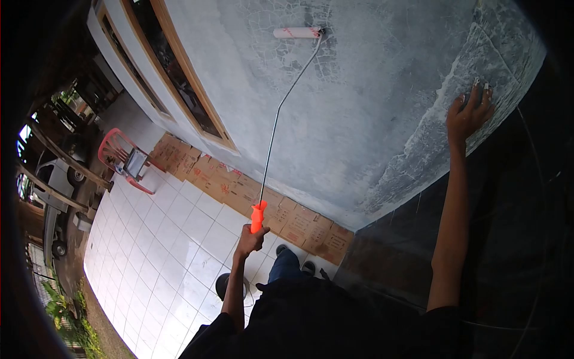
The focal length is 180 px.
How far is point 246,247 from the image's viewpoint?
1.535 ft

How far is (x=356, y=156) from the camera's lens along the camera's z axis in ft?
2.132

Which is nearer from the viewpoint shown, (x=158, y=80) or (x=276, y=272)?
(x=276, y=272)

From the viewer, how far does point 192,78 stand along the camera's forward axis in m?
0.662

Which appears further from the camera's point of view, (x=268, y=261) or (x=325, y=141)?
(x=268, y=261)

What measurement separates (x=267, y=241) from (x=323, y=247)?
489 millimetres

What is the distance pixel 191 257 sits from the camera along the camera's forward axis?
1.476 m

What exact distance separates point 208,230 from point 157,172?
1.132 meters

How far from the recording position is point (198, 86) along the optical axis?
0.707m

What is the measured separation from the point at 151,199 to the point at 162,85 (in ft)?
4.759

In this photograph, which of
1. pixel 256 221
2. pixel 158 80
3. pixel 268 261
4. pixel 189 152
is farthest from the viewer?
pixel 189 152

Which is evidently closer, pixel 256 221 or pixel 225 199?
pixel 256 221

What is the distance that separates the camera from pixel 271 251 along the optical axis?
1.493 metres

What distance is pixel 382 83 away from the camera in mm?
339

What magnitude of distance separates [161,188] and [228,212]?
3.190 feet

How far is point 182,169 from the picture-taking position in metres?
1.819

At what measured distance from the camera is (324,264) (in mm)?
1420

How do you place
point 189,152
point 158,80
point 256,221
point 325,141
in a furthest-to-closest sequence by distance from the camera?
point 189,152 → point 158,80 → point 325,141 → point 256,221

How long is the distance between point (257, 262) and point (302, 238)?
17.40 inches

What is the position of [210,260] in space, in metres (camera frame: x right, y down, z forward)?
(-0.821, 0.729, 1.491)

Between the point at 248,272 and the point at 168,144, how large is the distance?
1.908 m

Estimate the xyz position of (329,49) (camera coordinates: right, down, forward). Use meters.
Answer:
(0.074, -0.300, 0.328)

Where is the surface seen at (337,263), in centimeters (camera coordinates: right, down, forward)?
(33.7, 66.9, 142.4)
